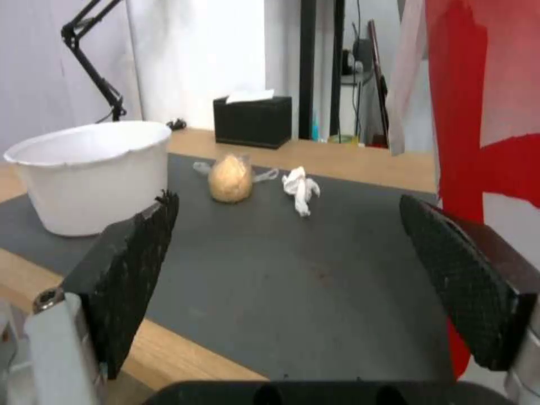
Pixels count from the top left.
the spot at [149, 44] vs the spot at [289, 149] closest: The spot at [289, 149]
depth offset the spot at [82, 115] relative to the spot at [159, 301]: 92.3 cm
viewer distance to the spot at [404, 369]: 23.3 cm
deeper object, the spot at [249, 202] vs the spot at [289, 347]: The spot at [249, 202]
